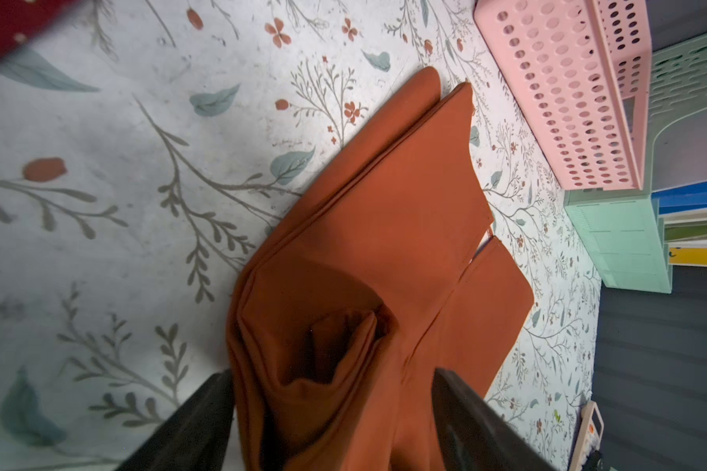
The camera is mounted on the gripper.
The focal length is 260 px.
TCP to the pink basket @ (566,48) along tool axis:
0.237 m.
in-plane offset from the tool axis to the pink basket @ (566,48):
Right: 0.227 m, up: 0.124 m.
